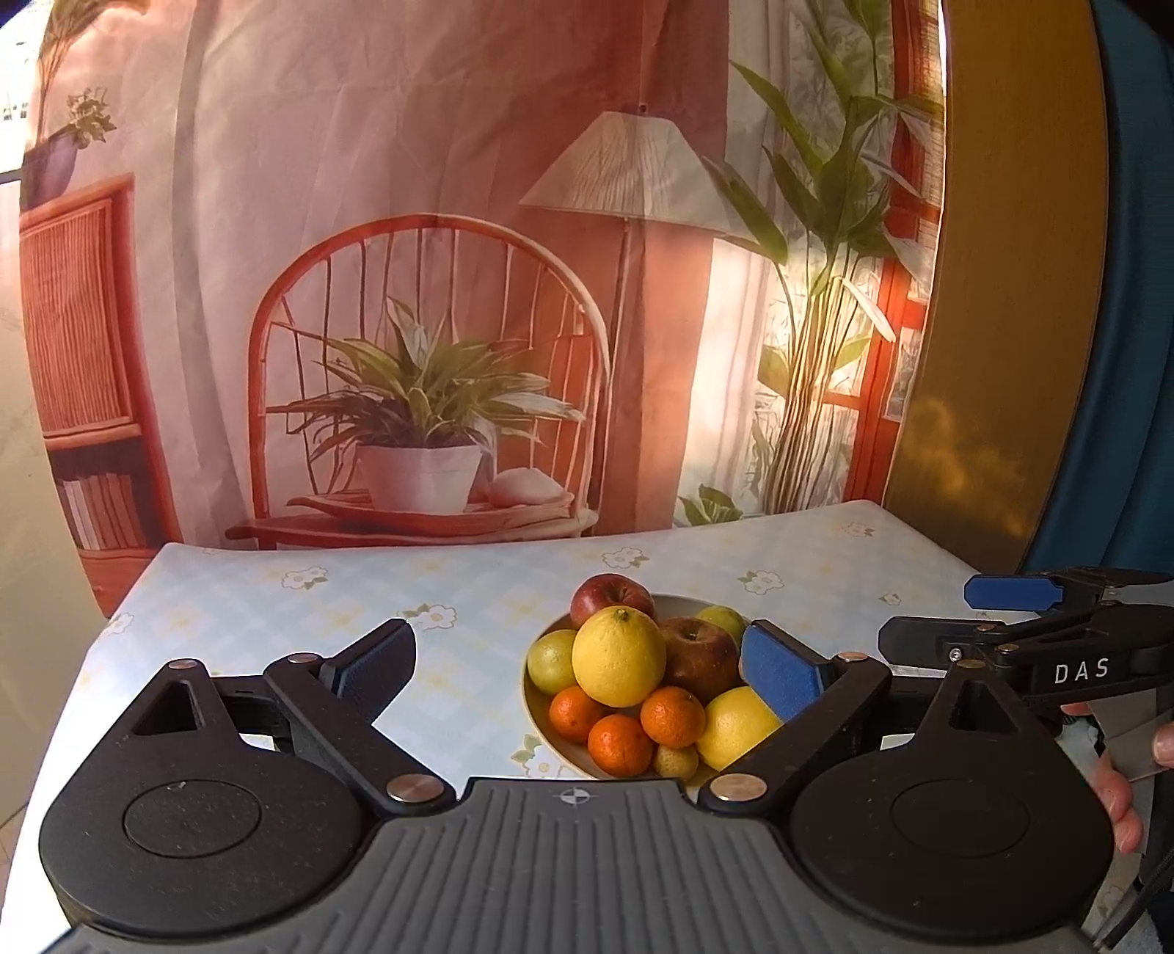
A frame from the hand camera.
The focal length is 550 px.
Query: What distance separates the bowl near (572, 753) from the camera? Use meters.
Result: 0.302 m.
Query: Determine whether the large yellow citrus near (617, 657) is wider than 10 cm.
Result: No.
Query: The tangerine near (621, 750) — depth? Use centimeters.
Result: 28.8 cm.
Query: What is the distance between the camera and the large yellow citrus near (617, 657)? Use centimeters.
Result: 29.4 cm.
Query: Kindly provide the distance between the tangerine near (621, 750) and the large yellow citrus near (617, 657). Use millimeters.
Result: 55 mm.
